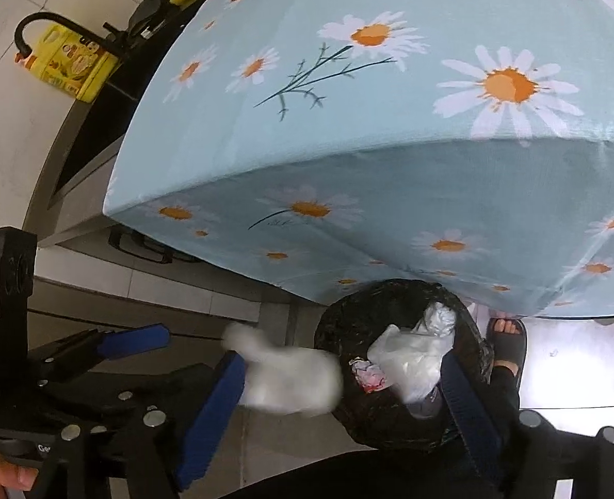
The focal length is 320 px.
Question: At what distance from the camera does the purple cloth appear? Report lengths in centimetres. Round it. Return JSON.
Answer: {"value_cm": null}

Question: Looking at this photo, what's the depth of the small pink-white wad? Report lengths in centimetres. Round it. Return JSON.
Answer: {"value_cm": 45}

